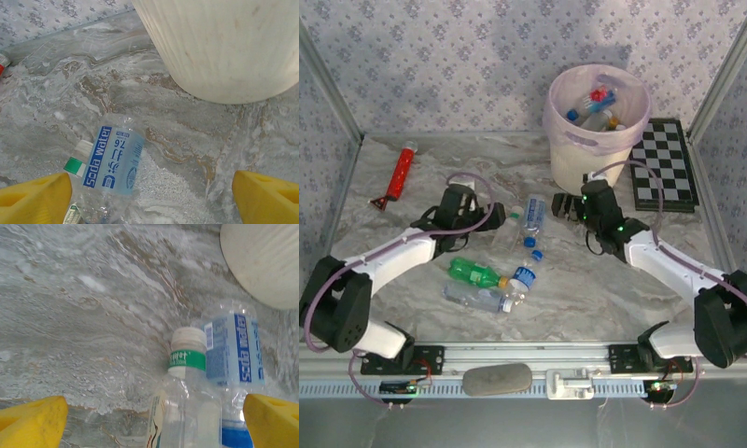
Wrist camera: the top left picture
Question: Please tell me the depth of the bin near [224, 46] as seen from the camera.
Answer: ~15.1 cm

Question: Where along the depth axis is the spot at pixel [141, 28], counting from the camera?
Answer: ~38.9 cm

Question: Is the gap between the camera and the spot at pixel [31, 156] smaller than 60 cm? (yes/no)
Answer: yes

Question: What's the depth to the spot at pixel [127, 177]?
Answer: ~22.2 cm

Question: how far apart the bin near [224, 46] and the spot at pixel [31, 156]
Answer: ~36.6 cm

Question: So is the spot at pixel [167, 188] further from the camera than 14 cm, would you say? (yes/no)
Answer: yes

